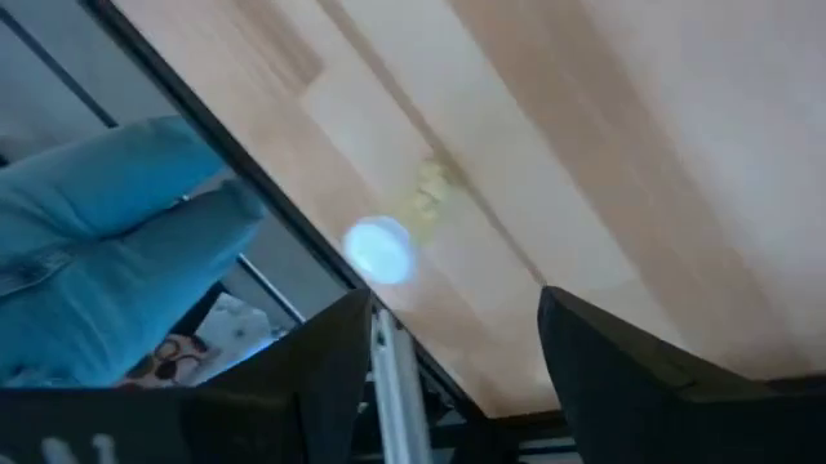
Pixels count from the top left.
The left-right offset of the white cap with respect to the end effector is 2.4 centimeters to the left.
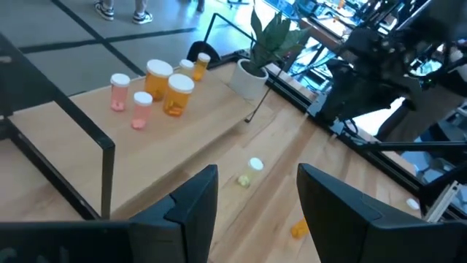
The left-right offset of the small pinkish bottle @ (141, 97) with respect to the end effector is 15.0 centimeters to the left.
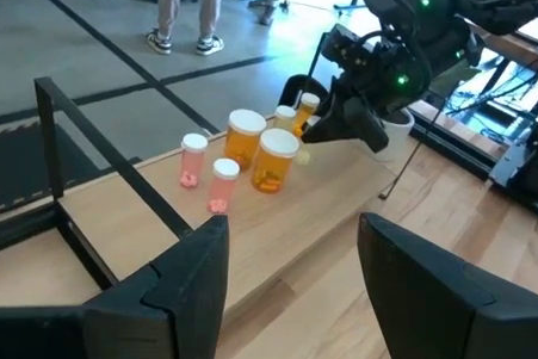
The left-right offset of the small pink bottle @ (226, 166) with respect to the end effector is 4.3 centimeters to the left.
